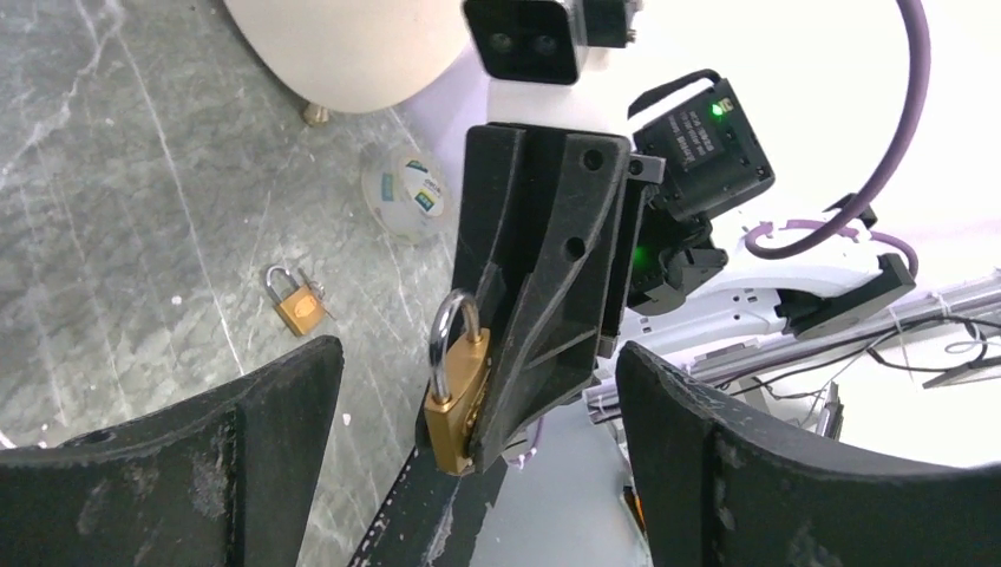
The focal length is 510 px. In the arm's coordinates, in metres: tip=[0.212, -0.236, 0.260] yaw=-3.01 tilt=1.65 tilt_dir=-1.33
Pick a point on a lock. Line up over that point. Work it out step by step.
Lock: pixel (458, 396)
Going straight down, the gripper lands at: (439, 363)
Error right in the picture ≈ 0.007 m
Error up in the picture ≈ -0.009 m
Picture right, in the arm's axes = (cos(yaw), sin(yaw)) = (cos(-3.01), sin(-3.01)) = (-0.991, -0.131)
Picture up, in the arm's axes = (-sin(yaw), cos(yaw)) = (0.131, -0.991)
Move = error right × picture right + error up × picture up = 0.007 × (-0.991, -0.131) + (-0.009) × (0.131, -0.991) = (-0.008, 0.008) m
Goal = tip + move = (0.212, -0.236) + (-0.008, 0.008) = (0.204, -0.228) m
Length of the move = √((-0.008)² + 0.008²) = 0.011 m
Already lined up (within 0.02 m)? 0.011 < 0.02, so yes
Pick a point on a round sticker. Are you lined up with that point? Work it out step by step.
Round sticker: pixel (406, 195)
Going straight down, the gripper lands at: (439, 363)
Error right in the picture ≈ 0.108 m (measured parallel to the ground, though from here the point appears left of the landing spot)
Error up in the picture ≈ 0.383 m
Picture right, in the arm's axes = (cos(yaw), sin(yaw)) = (cos(-3.01), sin(-3.01)) = (-0.991, -0.131)
Picture up, in the arm's axes = (-sin(yaw), cos(yaw)) = (0.131, -0.991)
Move = error right × picture right + error up × picture up = 0.108 × (-0.991, -0.131) + 0.383 × (0.131, -0.991) = (-0.057, -0.394) m
Goal = tip + move = (0.212, -0.236) + (-0.057, -0.394) = (0.155, -0.630) m
Length of the move = √((-0.057)² + (-0.394)²) = 0.398 m
Lined up (within 0.02 m)? 0.398 ≥ 0.02, so no
